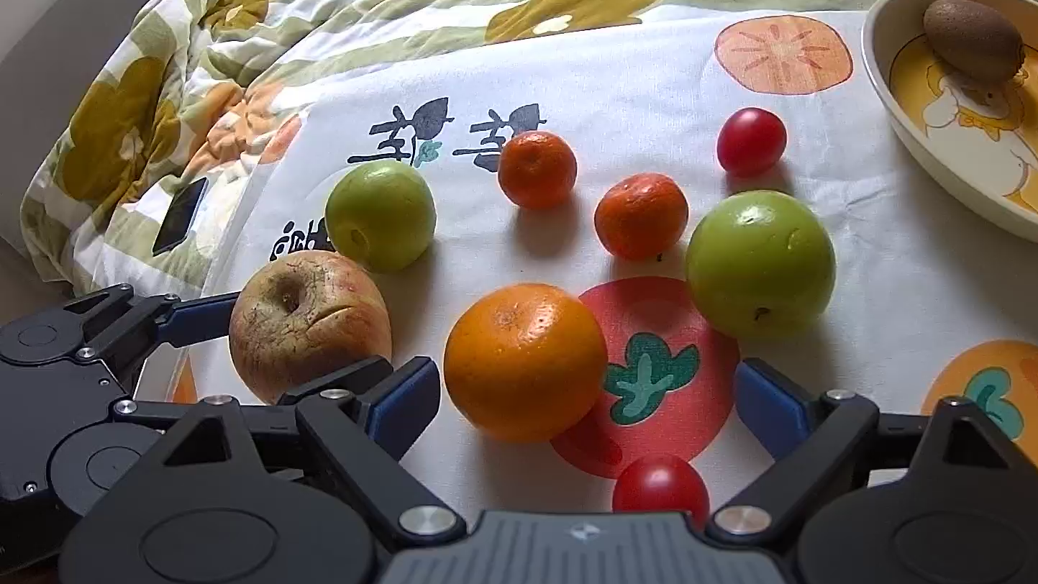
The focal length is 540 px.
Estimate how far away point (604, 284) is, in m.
0.227
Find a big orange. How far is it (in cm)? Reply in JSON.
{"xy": [526, 361], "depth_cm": 17.0}
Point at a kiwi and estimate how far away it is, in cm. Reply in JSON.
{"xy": [972, 37], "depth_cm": 22.0}
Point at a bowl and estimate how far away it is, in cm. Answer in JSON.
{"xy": [1014, 155], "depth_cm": 20.4}
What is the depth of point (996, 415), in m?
0.151
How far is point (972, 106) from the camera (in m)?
0.228
